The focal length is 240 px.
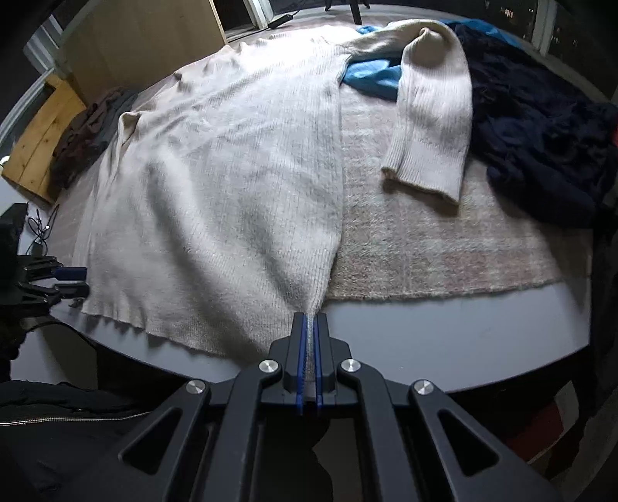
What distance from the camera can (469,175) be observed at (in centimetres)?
15.5

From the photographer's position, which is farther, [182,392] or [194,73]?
[194,73]

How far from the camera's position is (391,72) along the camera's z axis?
190 millimetres

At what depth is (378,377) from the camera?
71 mm

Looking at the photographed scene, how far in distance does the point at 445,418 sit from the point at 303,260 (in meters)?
0.118

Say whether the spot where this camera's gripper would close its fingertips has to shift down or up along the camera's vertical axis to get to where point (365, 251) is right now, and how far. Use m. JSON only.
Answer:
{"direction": "up", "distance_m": 0.042}

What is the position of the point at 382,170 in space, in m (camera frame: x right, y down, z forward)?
(0.054, -0.065, 0.163)

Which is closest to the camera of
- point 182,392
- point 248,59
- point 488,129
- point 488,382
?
point 182,392

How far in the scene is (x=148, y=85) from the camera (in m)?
0.411

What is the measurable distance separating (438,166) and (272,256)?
0.142 metres

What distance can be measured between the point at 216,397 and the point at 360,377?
0.048 meters

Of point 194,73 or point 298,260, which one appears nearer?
point 298,260

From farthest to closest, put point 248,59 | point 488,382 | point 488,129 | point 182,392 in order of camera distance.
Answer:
1. point 248,59
2. point 488,129
3. point 488,382
4. point 182,392

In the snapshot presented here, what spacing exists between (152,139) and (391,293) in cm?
36.0

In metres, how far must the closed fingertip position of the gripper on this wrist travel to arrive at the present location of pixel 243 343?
0.048

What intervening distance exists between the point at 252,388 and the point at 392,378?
96 millimetres

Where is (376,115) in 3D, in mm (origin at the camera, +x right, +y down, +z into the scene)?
(64, -138, 193)

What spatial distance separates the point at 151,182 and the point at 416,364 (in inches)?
11.40

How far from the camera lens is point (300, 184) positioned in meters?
0.176

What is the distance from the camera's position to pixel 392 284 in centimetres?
14.4

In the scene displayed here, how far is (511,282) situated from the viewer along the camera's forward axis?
0.406 feet

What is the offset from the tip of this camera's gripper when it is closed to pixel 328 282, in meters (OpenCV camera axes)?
(0.011, -0.022, 0.018)

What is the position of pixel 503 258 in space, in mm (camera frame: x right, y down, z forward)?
(139, 0, 130)

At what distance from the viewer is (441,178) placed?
0.499ft

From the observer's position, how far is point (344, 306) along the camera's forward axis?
146 mm

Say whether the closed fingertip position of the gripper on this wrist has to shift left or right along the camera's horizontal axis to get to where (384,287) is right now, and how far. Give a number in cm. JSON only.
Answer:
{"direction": "right", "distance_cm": 4.6}

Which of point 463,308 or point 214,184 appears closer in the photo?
point 463,308
